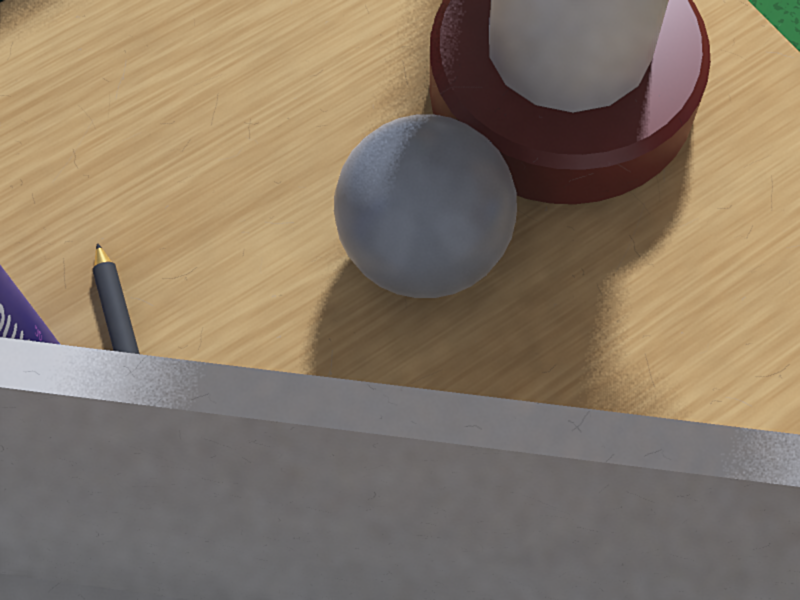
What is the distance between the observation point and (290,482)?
251 millimetres

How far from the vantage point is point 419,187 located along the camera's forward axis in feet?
1.34

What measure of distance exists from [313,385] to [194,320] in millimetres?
254

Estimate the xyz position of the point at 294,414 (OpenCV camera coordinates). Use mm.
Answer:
(-19, 20, 214)

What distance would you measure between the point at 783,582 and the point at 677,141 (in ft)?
0.76

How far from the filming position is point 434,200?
1.340 feet

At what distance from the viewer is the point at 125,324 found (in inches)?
17.85

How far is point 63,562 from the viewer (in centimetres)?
38.2

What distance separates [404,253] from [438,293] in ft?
0.08

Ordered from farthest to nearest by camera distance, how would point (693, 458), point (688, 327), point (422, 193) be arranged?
point (688, 327), point (422, 193), point (693, 458)

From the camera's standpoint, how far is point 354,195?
42.0 cm

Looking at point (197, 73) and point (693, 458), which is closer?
point (693, 458)

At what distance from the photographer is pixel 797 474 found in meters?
0.21

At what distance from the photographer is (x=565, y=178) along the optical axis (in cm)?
45.6

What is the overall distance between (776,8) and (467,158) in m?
1.12

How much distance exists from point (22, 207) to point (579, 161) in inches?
8.70

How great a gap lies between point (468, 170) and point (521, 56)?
0.178 ft

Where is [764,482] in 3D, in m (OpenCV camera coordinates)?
(0.062, 0.031, 0.207)

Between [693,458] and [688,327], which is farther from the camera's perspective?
[688,327]

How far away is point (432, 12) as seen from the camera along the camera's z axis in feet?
1.70

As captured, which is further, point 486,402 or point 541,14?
point 541,14

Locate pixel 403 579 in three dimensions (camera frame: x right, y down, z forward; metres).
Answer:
(0.001, 0.076, 0.330)

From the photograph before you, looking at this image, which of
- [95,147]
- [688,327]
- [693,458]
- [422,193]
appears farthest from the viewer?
[95,147]
